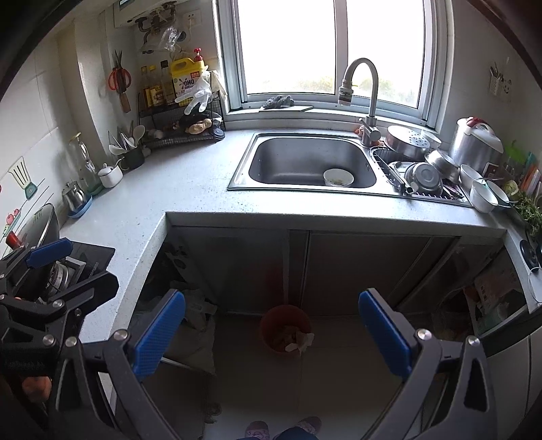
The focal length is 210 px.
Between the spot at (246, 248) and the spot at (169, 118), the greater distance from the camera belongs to the spot at (169, 118).
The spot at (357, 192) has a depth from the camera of 47 cm.
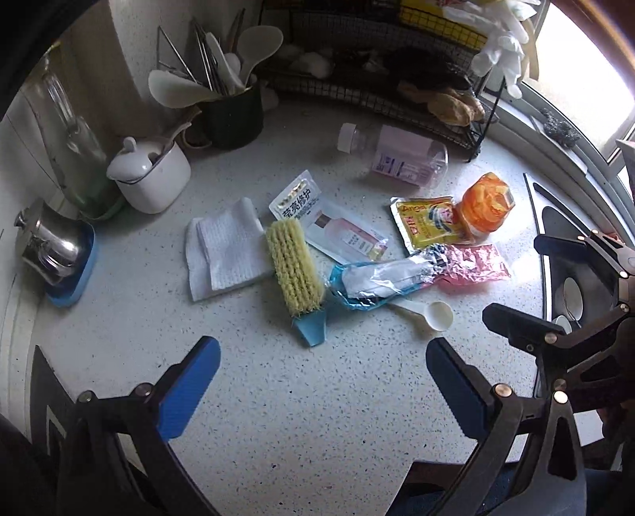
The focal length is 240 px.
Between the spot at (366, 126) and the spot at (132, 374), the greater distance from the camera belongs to the spot at (366, 126).
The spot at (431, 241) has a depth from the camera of 24 cm.
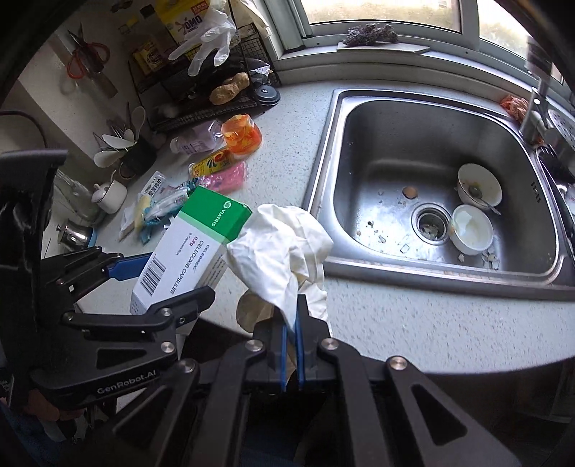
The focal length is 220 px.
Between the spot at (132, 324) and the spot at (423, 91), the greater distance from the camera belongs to the spot at (423, 91).
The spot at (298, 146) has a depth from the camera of 33 cm.
